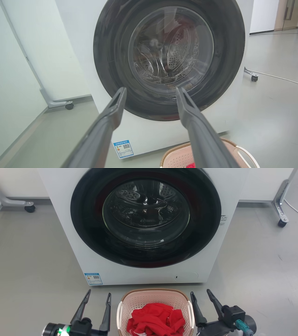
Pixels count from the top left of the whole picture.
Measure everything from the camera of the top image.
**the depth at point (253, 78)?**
1.115 metres

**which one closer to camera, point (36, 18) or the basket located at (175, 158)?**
the basket located at (175, 158)

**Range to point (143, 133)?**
0.544 metres

